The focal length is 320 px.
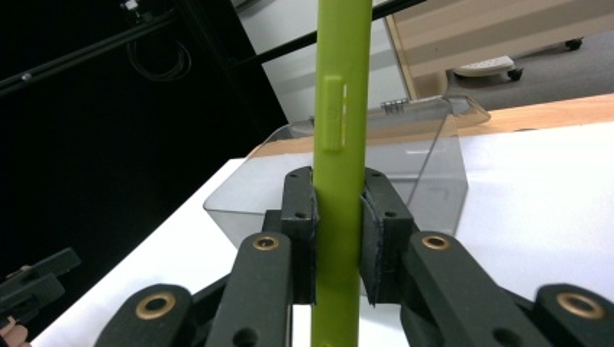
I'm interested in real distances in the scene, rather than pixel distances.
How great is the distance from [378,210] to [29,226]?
4.560 feet

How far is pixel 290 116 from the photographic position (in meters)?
1.919

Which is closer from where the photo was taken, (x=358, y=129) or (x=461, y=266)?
(x=461, y=266)

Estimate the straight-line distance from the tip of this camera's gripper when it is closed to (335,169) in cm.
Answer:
2.4

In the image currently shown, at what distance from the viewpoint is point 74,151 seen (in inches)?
45.95

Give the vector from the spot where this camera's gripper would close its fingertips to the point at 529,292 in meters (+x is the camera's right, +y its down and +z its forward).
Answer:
(0.147, 0.077, 0.105)

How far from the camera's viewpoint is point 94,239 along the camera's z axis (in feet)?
3.991

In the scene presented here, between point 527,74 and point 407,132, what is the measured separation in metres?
1.737

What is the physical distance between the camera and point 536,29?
1.121 metres

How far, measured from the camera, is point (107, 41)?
120.8 cm

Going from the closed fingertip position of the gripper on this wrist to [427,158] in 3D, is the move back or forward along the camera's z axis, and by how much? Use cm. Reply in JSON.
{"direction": "forward", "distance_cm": 12.2}

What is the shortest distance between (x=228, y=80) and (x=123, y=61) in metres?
0.449

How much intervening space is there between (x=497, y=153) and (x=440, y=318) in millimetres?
351

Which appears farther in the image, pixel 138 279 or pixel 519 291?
pixel 138 279

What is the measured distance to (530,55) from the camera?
178.4cm

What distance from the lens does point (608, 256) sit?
0.216 metres

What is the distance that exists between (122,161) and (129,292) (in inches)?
40.13

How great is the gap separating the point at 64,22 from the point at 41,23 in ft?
0.229

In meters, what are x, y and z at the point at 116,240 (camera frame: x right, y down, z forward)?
(-0.776, 0.277, 1.277)

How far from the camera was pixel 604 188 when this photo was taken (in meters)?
0.258

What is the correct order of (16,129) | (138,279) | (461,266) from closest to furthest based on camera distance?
1. (461,266)
2. (138,279)
3. (16,129)

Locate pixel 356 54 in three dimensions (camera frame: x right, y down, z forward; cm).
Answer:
(1.4, -3.2, 8.5)

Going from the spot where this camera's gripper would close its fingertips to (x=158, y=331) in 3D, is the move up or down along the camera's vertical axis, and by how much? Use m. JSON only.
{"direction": "down", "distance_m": 0.019}

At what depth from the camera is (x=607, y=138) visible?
0.978 ft

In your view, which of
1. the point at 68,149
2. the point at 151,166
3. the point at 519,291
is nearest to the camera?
the point at 519,291

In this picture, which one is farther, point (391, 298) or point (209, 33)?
point (209, 33)

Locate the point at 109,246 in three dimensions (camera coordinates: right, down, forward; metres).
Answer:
(-0.792, 0.296, 1.255)
